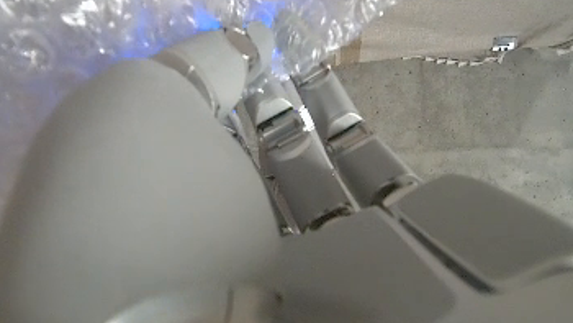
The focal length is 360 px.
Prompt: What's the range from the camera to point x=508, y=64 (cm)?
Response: About 98.5 cm

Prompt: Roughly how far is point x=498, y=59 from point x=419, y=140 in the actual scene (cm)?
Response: About 27.2 cm

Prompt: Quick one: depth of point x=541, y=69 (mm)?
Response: About 981 mm

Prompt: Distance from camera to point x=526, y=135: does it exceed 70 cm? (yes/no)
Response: Yes

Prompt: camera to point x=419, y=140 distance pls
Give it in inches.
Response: About 37.6 in

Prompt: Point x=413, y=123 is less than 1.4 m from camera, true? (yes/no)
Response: Yes

